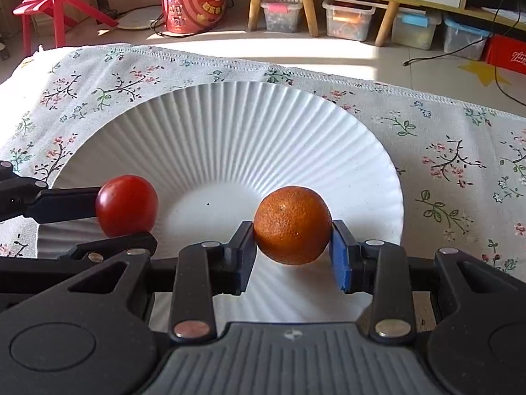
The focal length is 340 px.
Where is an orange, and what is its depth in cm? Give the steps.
Location: (293, 222)
Edge pixels: (253, 225), (331, 225)
Span in the image = 331 - 253 = 78 px
Physical span ≈ 3.0 cm
Distance from the camera = focal length · physical span / span in the image = 340 · 3.0 / 78 = 13.1 cm
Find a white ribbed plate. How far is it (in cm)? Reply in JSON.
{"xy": [214, 147], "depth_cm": 23.4}
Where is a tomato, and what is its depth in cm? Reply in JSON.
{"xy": [127, 203], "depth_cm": 15.8}
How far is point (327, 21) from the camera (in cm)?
107.6
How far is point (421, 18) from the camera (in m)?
0.98
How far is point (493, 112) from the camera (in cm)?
30.2
